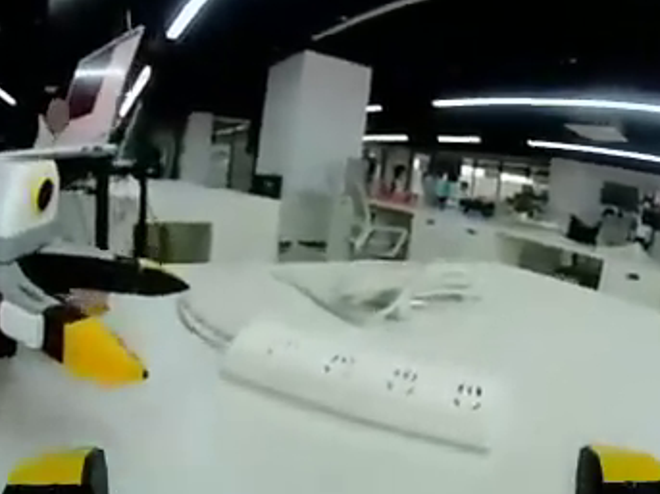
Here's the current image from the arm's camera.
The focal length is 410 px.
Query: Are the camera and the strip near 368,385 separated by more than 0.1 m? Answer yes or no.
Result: yes
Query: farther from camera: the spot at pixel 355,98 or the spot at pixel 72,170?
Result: spot at pixel 355,98
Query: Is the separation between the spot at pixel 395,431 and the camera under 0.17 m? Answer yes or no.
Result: no
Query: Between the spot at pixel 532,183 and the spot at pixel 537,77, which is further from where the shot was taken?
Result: spot at pixel 532,183
